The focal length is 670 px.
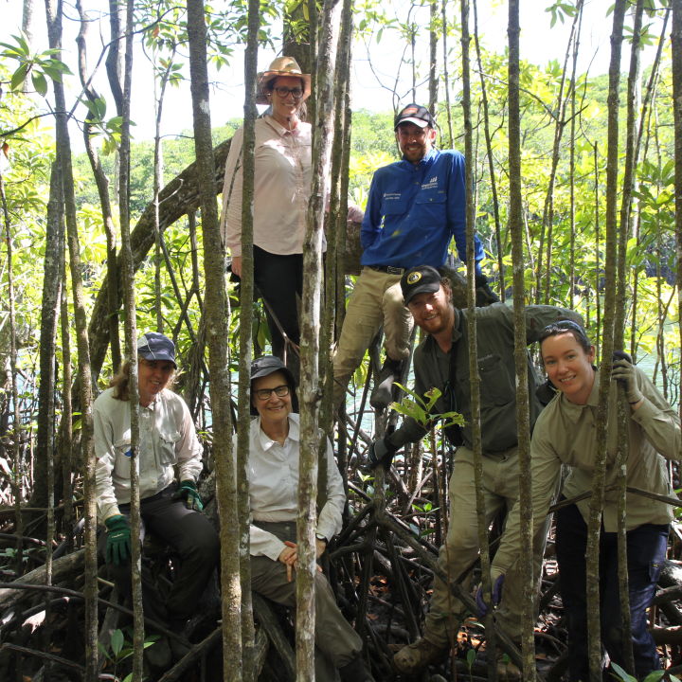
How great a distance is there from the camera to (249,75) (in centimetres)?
129

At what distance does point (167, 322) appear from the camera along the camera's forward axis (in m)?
4.91

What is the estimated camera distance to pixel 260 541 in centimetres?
260

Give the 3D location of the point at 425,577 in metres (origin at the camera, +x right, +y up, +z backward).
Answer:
(0.46, -1.29, -3.67)

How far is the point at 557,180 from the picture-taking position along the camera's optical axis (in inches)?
212

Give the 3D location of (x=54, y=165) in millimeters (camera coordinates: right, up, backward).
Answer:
(-1100, 674, -2590)

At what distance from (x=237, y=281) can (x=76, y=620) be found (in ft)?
5.93

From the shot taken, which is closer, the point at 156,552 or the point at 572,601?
the point at 572,601

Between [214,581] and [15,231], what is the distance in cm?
479

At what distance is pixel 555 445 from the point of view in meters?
2.35

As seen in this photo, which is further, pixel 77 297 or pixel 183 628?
pixel 183 628

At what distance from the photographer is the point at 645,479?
222 centimetres

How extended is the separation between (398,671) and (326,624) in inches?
21.2

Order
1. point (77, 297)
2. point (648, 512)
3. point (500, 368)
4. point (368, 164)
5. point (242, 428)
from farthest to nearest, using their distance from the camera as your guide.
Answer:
point (368, 164) > point (500, 368) > point (648, 512) > point (77, 297) > point (242, 428)

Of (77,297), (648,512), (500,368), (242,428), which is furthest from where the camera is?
(500,368)

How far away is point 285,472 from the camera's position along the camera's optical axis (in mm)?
2748

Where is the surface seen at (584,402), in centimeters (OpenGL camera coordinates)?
(82, -21, -228)

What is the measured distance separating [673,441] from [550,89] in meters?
4.06

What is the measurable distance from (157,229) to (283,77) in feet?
3.11

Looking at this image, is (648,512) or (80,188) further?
(80,188)

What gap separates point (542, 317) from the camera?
9.00 ft

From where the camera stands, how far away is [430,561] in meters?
2.63

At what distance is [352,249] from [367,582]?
1.78 meters
